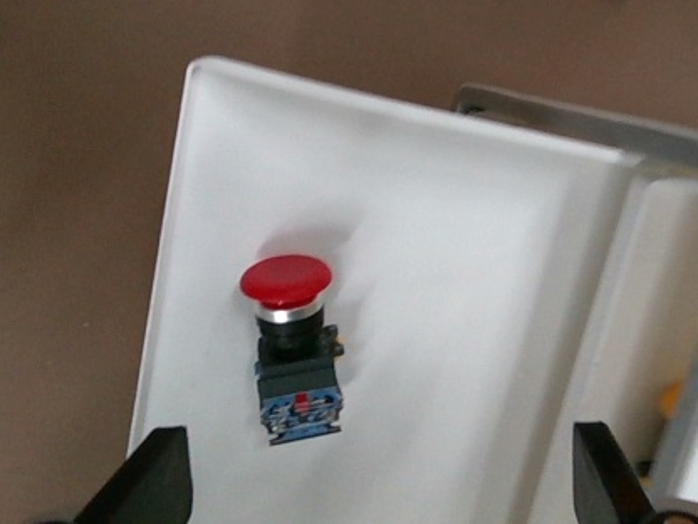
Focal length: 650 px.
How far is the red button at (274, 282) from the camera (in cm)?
27.1
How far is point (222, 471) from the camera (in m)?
0.32
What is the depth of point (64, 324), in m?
0.42
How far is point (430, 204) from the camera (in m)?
0.30
